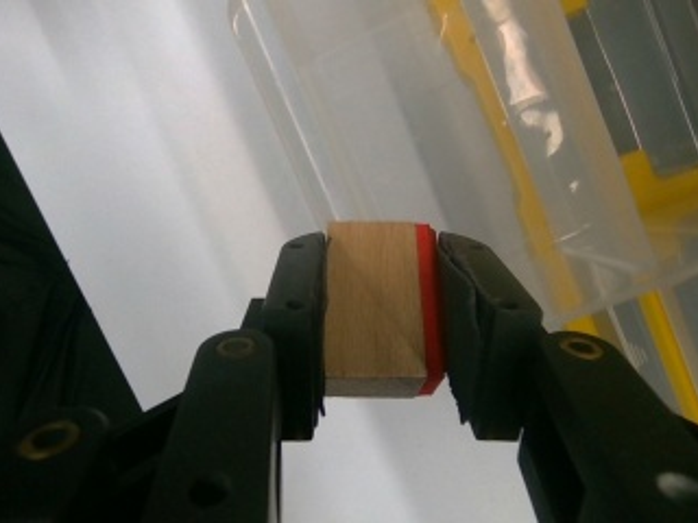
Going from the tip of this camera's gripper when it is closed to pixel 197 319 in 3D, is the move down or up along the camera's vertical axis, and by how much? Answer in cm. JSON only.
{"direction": "down", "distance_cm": 3.4}

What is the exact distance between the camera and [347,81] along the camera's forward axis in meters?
0.313

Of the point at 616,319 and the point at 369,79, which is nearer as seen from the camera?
the point at 616,319

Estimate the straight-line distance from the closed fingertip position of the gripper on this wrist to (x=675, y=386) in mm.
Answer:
177

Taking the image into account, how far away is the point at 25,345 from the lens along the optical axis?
1.266 ft

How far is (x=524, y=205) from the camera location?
301 mm

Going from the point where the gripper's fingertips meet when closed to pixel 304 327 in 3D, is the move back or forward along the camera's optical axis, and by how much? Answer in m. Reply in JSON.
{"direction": "back", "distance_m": 0.043}

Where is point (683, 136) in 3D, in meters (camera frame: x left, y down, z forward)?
(-0.140, -0.053, 0.199)

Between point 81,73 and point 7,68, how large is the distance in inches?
2.02

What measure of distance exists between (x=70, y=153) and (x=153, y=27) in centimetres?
10.3

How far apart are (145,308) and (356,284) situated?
28.8cm

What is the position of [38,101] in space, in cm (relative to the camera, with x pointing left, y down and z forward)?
(21.2, -10.9, 31.8)

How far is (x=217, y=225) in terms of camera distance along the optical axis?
0.325 meters

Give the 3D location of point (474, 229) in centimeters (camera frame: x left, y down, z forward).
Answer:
(-8.4, -2.1, 32.1)

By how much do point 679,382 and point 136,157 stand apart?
33.6 centimetres

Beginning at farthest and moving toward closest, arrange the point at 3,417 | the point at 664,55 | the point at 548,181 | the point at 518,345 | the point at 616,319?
the point at 3,417 → the point at 548,181 → the point at 616,319 → the point at 664,55 → the point at 518,345

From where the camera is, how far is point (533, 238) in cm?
30.6

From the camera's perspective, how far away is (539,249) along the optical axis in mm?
300

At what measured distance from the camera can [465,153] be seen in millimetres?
316

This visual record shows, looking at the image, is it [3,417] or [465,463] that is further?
[3,417]

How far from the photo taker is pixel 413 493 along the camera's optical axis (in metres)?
0.343

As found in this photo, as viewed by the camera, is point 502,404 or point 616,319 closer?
point 502,404

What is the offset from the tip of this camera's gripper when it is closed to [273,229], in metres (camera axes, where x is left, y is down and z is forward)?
(0.059, -0.028, 0.212)

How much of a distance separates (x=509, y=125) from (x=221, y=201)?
0.625ft

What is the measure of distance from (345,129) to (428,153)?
0.057 m

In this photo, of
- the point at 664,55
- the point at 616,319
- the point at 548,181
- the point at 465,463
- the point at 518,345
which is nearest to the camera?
the point at 518,345

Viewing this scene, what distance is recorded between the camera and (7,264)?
382 mm
